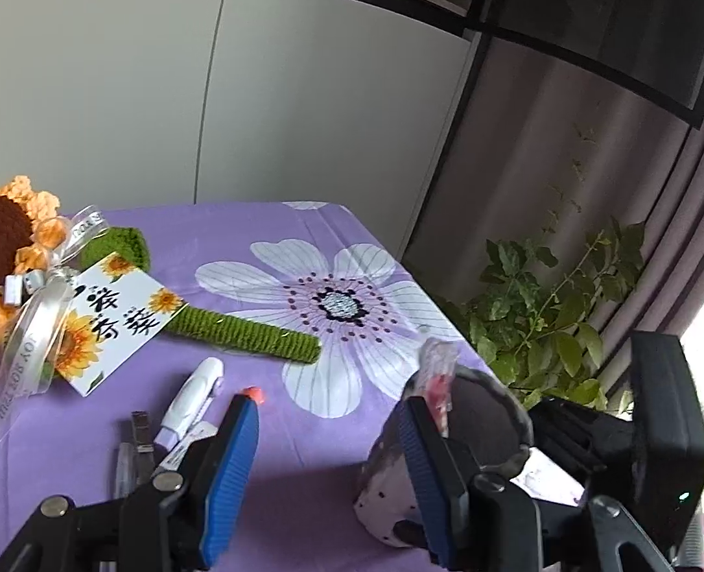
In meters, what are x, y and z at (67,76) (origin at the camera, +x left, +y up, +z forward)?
(0.407, 0.314, 0.409)

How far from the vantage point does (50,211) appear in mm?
289

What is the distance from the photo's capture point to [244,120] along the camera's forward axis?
616 mm

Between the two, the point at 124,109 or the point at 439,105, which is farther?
the point at 439,105

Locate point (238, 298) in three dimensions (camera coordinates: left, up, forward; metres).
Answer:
(0.100, -0.011, 0.341)

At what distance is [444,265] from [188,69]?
0.722 meters

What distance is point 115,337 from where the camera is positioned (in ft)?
0.777

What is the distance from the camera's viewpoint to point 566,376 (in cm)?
64.1

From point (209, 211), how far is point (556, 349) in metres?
0.582

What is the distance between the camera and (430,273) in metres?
1.016

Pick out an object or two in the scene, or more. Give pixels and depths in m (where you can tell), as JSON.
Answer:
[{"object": "plant", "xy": [546, 323]}, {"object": "pen holder", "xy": [488, 434], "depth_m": 0.188}, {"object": "white correction pen", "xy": [192, 401], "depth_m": 0.223}, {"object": "card", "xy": [111, 330], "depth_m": 0.239}]

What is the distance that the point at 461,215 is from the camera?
0.908m

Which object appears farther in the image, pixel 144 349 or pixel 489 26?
pixel 489 26

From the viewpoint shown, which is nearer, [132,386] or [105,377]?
[105,377]

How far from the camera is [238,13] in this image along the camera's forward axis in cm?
48.9

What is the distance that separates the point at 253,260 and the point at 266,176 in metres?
0.361

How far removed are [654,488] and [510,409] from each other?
0.092m

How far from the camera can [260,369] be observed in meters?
0.287
